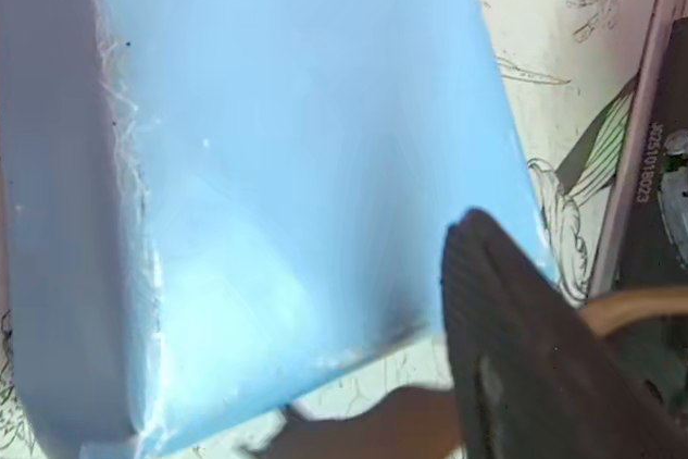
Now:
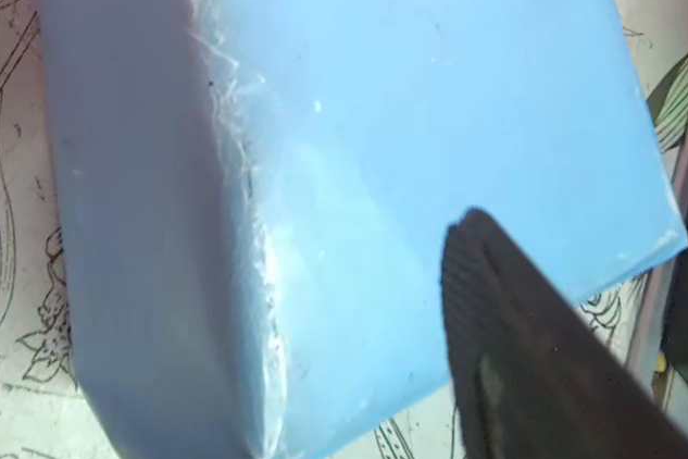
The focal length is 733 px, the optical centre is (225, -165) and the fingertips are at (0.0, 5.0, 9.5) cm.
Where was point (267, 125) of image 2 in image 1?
[160, 157]
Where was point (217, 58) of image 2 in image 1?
[120, 102]
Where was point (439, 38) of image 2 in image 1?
[324, 84]
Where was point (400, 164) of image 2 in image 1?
[281, 190]
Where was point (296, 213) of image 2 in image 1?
[183, 232]
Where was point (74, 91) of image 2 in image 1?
[18, 156]
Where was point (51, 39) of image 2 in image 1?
[2, 120]
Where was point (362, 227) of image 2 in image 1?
[241, 244]
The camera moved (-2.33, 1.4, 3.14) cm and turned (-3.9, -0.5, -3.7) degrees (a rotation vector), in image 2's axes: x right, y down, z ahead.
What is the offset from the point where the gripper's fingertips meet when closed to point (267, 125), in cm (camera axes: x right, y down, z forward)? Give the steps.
Match in image 1: (160, 157)
Lens distortion: small
Corrected for the turn = (160, 157) rotated by (3.9, 0.5, 3.7) degrees = (150, 94)
Disparity in x = 150 - 267 = -117 px
Pixels from centre = 150 - 225 = -75 px
Depth = (focal length * move right - pixels from centre * move ahead) / disparity = (733 * (-2.33) - (-75) * 3.14) / (-117) = (-1707.89 - (-235.5)) / (-117) = -1472.39 / (-117) = 12.6 cm
Right of the camera ≈ 0.7 cm
Down from the camera ≈ 4.7 cm
Offset = (right, down, depth) - fingertips = (0.7, 4.7, 12.6) - (0.0, 5.0, 9.5) = (0.7, -0.3, 3.1) cm
Is that point where the fingertips would close? no
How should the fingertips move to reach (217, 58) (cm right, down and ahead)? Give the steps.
Match in image 1: (120, 102)
Lens distortion: small
Corrected for the turn = (120, 102) rotated by (3.9, 0.5, 3.7) degrees = (114, 40)
Disparity in x = 114 - 217 = -103 px
Pixels from centre = 114 - 225 = -111 px
Depth = (focal length * move right - pixels from centre * move ahead) / disparity = (733 * (-2.33) - (-111) * 3.14) / (-103) = (-1707.89 - (-348.54)) / (-103) = -1359.35 / (-103) = 13.2 cm
Right of the camera ≈ -0.1 cm
Down from the camera ≈ 3.8 cm
Offset = (right, down, depth) - fingertips = (-0.1, 3.8, 13.2) - (0.0, 5.0, 9.5) = (-0.1, -1.2, 3.7) cm
Is that point where the fingertips would close? no
